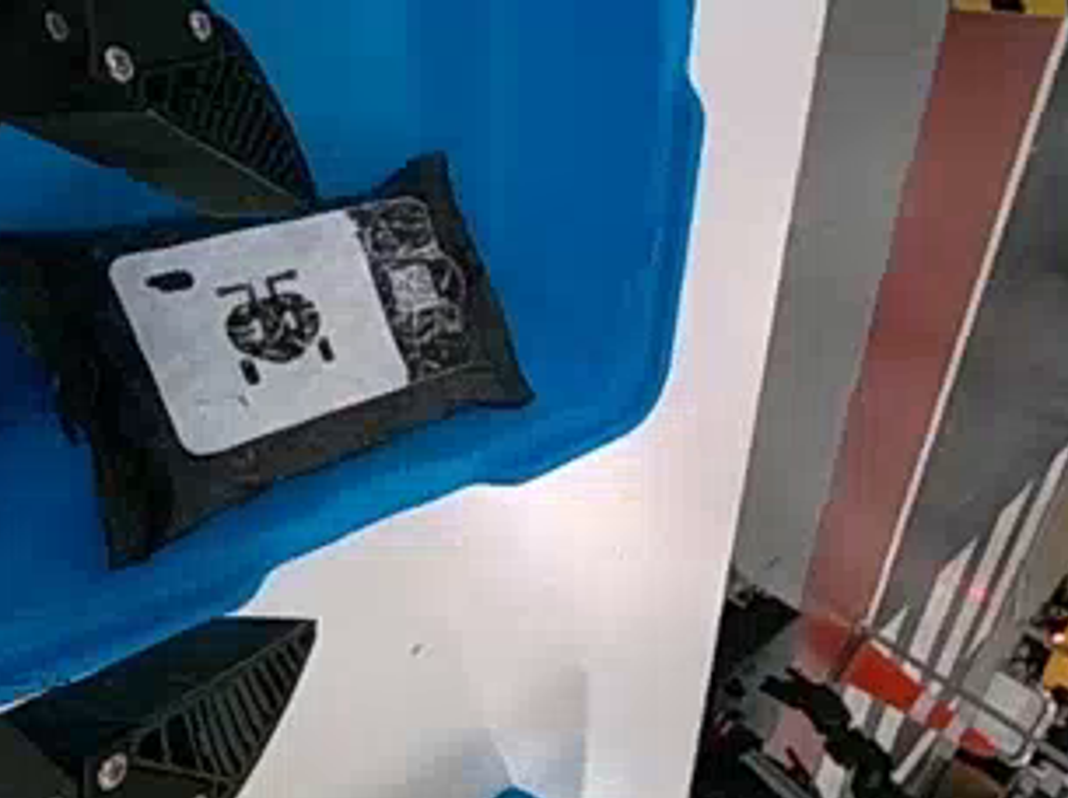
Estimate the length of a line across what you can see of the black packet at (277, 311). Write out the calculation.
Actual size ~ 13.4 cm
Opposite edges: (58, 401), (467, 234)
Size in the image = sqrt((467 - 58)**2 + (401 - 234)**2) = 442 px
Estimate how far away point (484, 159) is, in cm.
28.4
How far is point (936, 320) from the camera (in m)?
2.948
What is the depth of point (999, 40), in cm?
233.7
